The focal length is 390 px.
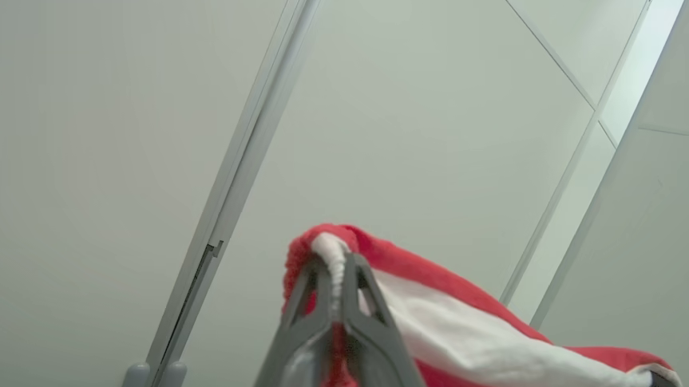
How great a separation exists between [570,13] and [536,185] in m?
0.490

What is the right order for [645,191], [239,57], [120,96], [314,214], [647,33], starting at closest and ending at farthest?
[120,96], [239,57], [314,214], [645,191], [647,33]

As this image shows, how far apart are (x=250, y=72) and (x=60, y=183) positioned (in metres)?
0.327

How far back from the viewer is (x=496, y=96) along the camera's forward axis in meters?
1.018

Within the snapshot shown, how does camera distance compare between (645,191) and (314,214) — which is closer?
(314,214)

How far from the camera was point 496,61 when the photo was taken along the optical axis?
0.978m

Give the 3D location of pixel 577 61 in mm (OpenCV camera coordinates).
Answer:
(668, -378, 1136)

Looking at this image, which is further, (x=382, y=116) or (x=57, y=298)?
(x=382, y=116)

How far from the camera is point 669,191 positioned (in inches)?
40.31

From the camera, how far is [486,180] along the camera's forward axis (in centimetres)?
109.2

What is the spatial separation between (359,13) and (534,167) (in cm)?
75.5

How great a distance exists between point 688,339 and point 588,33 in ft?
2.762

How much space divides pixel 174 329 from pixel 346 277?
29.16 inches

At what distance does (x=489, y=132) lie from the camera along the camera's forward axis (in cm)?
104.0

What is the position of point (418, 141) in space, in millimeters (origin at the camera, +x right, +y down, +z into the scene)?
(170, -118, 916)

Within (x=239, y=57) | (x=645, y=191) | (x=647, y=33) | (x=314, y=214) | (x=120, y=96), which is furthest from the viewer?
(x=647, y=33)

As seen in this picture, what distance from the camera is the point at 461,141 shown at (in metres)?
0.996

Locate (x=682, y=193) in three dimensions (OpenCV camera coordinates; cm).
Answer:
(87.2, -0.1, 100.0)

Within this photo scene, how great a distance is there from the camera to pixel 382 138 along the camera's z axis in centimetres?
85.8

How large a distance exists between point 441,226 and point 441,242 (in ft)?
0.162

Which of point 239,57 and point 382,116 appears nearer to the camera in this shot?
point 239,57

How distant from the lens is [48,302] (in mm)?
579

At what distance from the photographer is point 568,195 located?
1.232 meters
